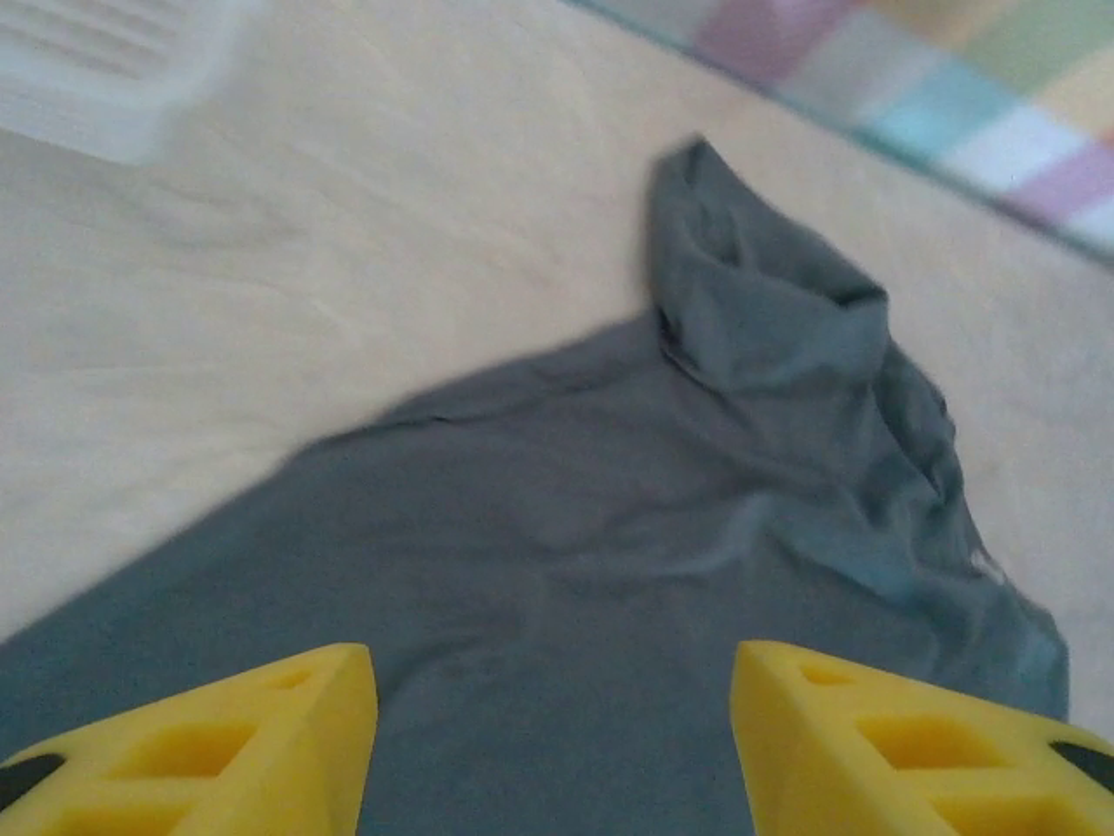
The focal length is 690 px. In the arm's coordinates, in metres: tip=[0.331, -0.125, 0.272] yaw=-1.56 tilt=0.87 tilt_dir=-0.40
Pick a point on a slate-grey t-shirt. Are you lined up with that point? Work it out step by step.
Slate-grey t-shirt: at (697, 523)
Going straight down, the gripper lands at: (312, 657)
Error right in the image ≈ 0.210 m
Error up in the image ≈ 0.073 m
Image right, in the arm's axes = (cos(yaw), sin(yaw)) = (cos(-1.56), sin(-1.56)) = (0.011, -1.000)
Image up, in the arm's axes = (-sin(yaw), cos(yaw)) = (1.000, 0.011)
Move = error right × image right + error up × image up = 0.210 × (0.011, -1.000) + 0.073 × (1.000, 0.011) = (0.075, -0.209) m
Goal = tip + move = (0.331, -0.125) + (0.075, -0.209) = (0.406, -0.334) m
Length of the move = √(0.075² + (-0.209)²) = 0.222 m
Lined up (within 0.02 m)? 0.222 ≥ 0.02, so no
